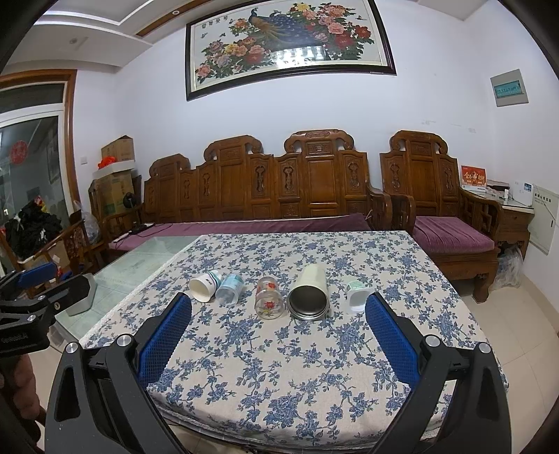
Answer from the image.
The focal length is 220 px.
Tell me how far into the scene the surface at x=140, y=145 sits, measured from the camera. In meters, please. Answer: 1.842 m
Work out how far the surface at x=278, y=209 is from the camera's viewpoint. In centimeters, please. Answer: 160.6 cm
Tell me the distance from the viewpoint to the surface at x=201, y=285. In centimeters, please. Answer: 52.7 cm
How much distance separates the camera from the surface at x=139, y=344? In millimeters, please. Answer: 66 mm
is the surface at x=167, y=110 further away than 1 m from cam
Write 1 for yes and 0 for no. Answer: 1
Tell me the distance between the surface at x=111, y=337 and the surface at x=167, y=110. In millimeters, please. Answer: 2069 mm
